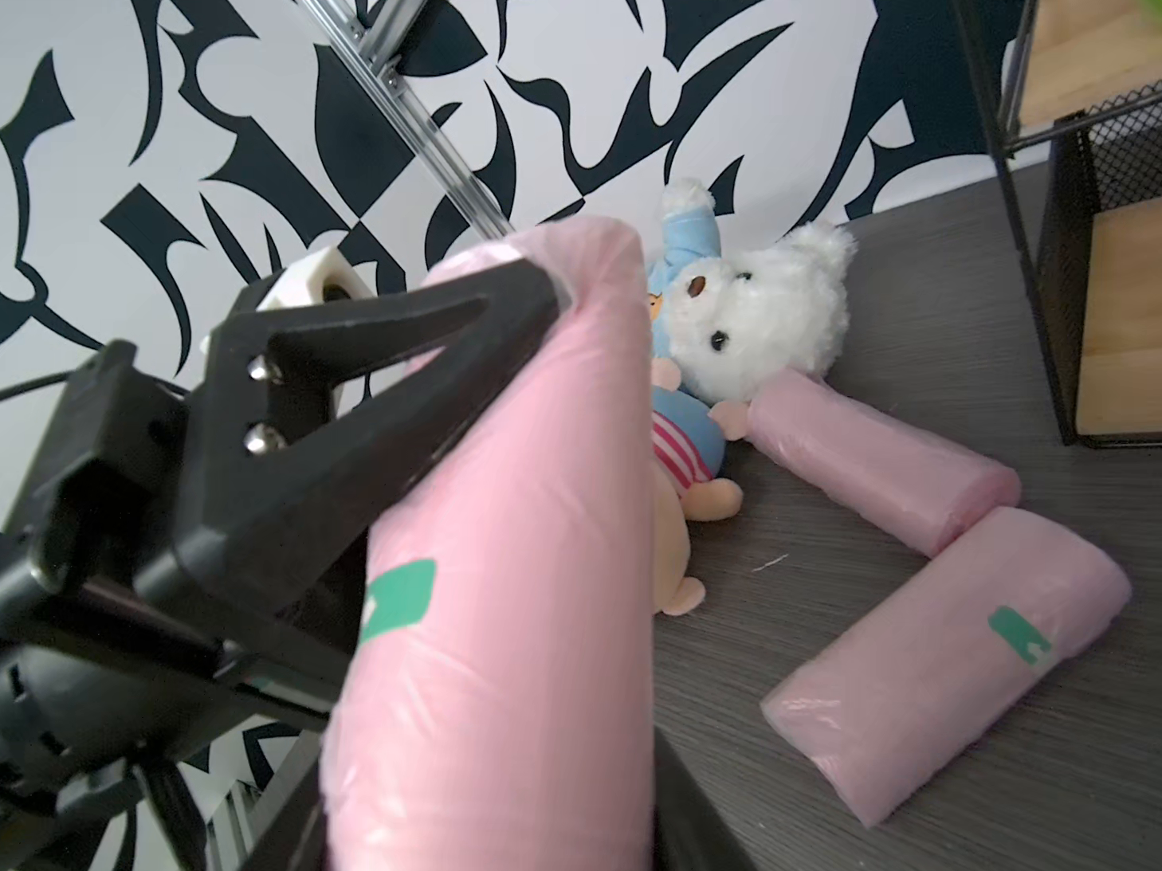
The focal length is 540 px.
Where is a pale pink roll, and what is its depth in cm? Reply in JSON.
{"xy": [457, 774], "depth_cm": 7.0}
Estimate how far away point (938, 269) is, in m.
0.383
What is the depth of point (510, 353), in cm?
10.1
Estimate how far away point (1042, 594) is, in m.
0.202
